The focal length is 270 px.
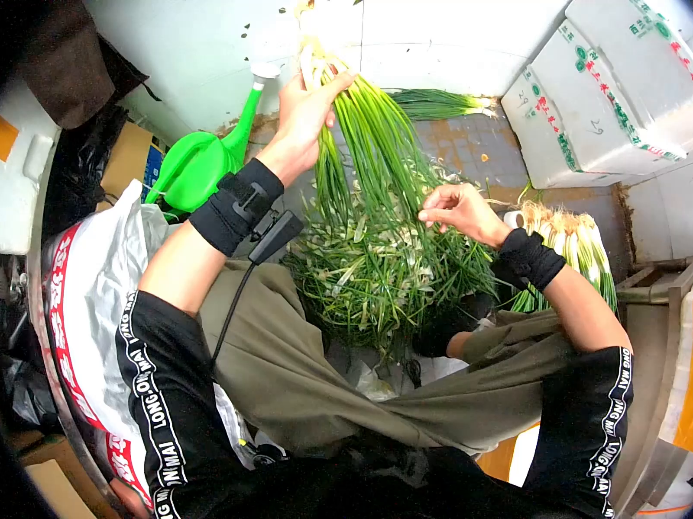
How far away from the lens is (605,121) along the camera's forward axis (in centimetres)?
33.5

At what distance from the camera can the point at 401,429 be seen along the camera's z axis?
0.328 metres

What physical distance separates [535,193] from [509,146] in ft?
0.678

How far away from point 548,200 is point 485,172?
1.030ft

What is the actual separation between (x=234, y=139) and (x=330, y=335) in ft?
2.077

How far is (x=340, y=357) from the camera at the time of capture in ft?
2.576

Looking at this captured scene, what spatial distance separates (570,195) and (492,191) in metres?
0.365

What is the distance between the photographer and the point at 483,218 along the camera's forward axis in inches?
13.15

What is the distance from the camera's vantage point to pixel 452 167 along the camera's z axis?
0.794 m

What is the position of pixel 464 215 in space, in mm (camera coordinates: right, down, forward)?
(172, -64, 356)

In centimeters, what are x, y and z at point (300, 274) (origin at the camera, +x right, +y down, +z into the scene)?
(-13.6, 4.4, 77.9)

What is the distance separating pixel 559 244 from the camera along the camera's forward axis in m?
0.564

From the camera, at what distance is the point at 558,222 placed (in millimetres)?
575

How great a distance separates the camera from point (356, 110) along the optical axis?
0.296 metres

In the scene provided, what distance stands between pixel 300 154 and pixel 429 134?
71.9cm

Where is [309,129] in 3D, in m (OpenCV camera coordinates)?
(-0.040, -0.131, 0.245)

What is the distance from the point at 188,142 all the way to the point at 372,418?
2.484 feet

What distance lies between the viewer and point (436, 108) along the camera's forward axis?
0.799 metres
